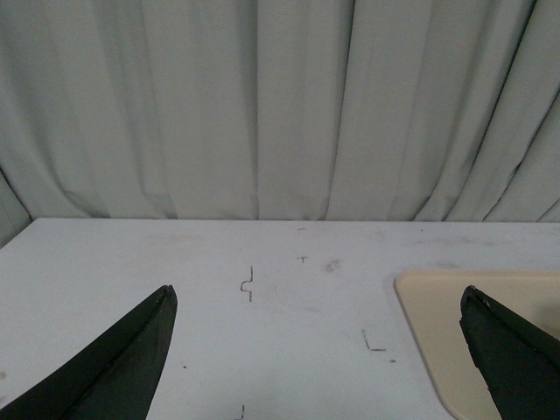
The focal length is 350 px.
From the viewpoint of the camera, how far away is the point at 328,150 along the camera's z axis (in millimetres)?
523

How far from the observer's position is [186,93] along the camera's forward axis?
1.541ft

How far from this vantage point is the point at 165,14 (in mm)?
417

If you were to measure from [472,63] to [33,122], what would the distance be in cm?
62.1

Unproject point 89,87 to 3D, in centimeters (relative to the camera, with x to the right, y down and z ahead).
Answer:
(-25.4, -17.1, 46.3)

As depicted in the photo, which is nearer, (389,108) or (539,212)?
(389,108)

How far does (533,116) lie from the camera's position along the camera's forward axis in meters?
0.492

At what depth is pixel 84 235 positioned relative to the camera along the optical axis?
573mm

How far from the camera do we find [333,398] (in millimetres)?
342

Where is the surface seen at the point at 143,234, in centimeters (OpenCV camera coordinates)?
(-22.6, 3.3, 57.7)

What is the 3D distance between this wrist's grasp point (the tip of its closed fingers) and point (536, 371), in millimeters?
55

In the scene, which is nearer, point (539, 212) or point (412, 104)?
point (412, 104)

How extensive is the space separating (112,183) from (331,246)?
366 millimetres

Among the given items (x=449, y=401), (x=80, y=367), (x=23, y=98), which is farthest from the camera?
(x=23, y=98)

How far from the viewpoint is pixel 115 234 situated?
1.898 ft

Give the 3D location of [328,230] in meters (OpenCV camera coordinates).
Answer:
(0.083, 0.026, 0.595)

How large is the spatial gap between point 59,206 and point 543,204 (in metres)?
0.838

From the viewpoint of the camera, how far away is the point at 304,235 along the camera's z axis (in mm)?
581

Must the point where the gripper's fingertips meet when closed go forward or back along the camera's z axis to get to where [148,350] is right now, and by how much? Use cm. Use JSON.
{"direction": "back", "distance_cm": 1.9}

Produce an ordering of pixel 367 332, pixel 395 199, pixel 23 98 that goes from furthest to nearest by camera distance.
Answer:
pixel 395 199, pixel 23 98, pixel 367 332

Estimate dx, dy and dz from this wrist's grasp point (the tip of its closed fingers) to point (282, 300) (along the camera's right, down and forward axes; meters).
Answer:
(-0.006, 0.090, 0.353)

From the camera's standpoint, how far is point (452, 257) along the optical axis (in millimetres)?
538

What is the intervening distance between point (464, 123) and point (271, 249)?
0.340 m

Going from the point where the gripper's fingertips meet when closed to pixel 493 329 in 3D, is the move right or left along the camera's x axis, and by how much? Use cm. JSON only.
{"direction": "right", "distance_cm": 4.4}

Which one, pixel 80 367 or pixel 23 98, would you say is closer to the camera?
pixel 80 367

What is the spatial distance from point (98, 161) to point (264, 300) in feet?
1.092

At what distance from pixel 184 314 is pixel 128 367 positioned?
37.9cm
